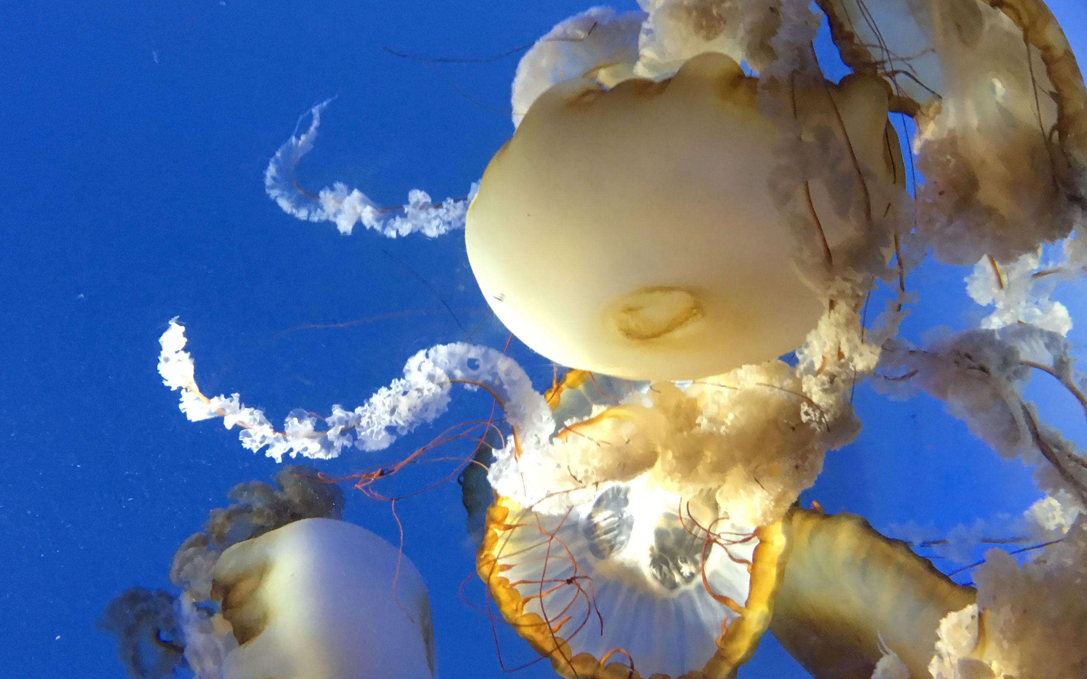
At its longest, the yellow jellyfish bell near x=668, y=219 measures roughly 0.249 metres.
Relative to the camera, the yellow jellyfish bell near x=668, y=219 sits at a depth of 0.569 metres.
